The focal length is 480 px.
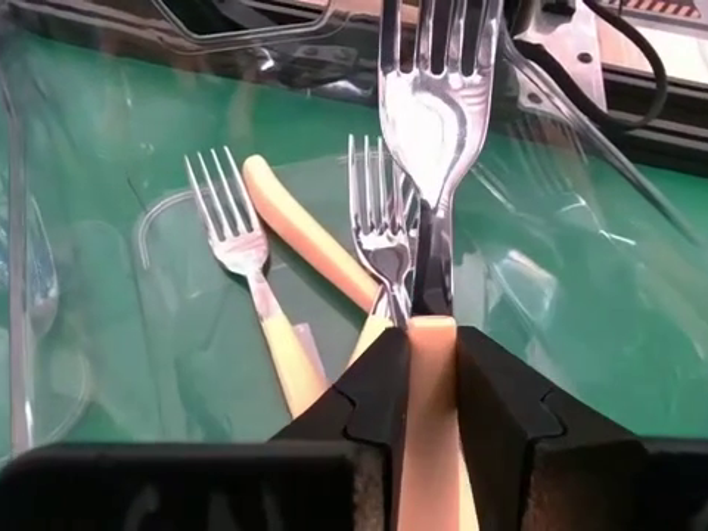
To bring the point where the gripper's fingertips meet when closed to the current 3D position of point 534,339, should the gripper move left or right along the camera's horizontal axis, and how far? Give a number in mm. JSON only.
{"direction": "right", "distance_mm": 63}

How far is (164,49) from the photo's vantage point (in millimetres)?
281

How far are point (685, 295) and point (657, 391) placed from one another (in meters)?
0.061

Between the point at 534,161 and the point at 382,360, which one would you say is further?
the point at 534,161

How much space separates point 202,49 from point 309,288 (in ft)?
0.547

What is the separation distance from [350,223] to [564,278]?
0.349 ft

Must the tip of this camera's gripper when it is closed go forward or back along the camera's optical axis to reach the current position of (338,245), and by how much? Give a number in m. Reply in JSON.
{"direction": "forward", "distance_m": 0.093}

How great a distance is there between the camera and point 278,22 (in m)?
0.275

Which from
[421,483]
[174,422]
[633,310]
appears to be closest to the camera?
[421,483]

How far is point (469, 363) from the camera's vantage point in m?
0.083

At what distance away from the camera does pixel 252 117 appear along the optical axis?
0.267 m

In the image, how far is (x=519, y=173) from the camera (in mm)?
263

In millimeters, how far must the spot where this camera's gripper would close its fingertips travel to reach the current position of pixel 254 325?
111

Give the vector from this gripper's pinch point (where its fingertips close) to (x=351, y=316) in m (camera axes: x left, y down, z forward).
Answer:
(0.017, 0.002, 0.088)

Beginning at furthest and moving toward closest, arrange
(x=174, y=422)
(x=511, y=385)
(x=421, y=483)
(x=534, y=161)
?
(x=534, y=161), (x=174, y=422), (x=421, y=483), (x=511, y=385)

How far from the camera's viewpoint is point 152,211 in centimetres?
22.9

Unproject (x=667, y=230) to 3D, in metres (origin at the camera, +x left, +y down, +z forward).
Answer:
(-0.171, -0.019, 0.247)

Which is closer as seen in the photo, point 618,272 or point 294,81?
point 618,272

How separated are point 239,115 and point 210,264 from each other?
0.318 ft

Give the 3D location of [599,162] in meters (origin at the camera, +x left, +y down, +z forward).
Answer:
(-0.146, -0.061, 0.273)

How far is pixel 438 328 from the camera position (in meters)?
0.095

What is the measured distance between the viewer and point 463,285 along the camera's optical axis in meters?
0.216

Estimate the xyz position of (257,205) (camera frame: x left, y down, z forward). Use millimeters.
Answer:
(44, -27, 220)

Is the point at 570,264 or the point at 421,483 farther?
the point at 570,264

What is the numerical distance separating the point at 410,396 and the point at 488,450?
2.4 centimetres

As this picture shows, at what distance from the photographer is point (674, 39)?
366 millimetres

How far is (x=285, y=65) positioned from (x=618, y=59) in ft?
0.747
